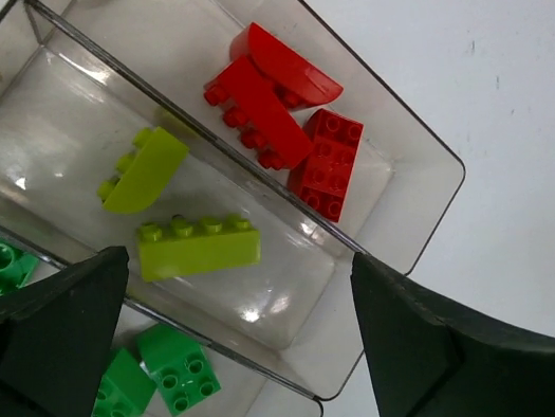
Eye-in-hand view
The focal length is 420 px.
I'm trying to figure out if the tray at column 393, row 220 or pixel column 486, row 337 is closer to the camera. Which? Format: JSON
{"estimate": "pixel column 486, row 337"}
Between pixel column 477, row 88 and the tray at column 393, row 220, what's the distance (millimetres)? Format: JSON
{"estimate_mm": 136}
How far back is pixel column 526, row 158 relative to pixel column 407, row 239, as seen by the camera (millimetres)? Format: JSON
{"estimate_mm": 106}
